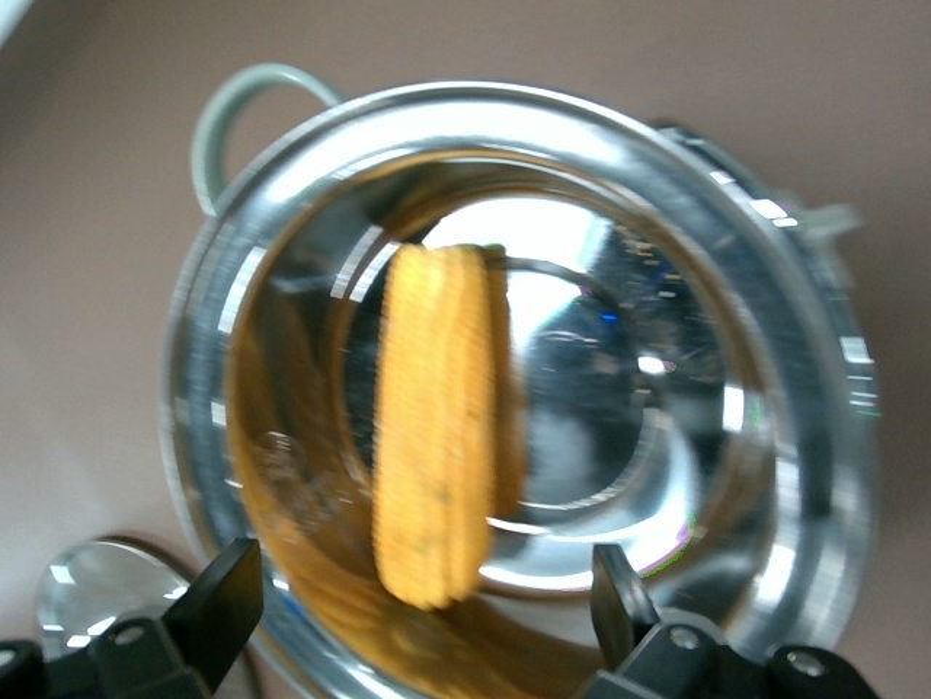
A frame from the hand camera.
**Question:** How far is it from the fingertips to the corn at (434,385)?
(1) 7.3 cm
(2) 15.6 cm
(3) 1.6 cm
(4) 3.4 cm
**Answer:** 1

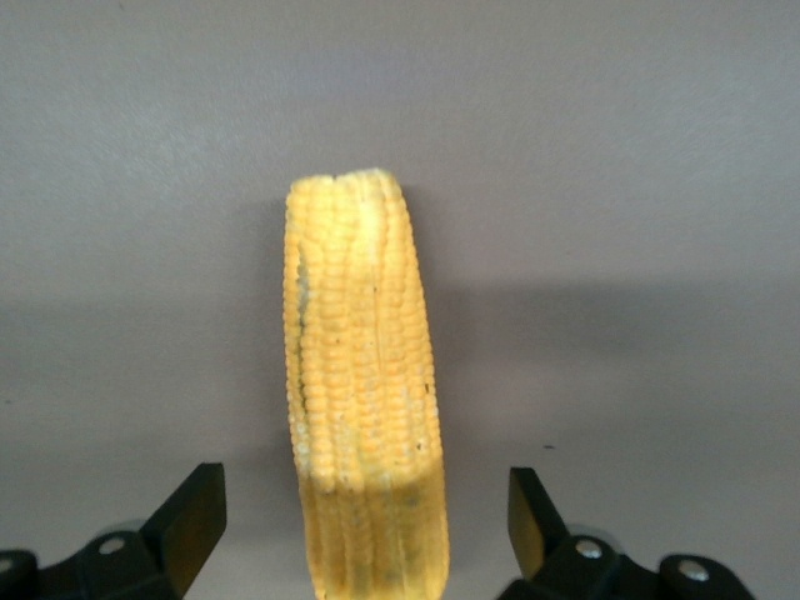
**Question:** How far is it from the fingertips to the corn?
(1) 9.7 cm
(2) 19.8 cm
(3) 4.8 cm
(4) 2.3 cm
**Answer:** 3

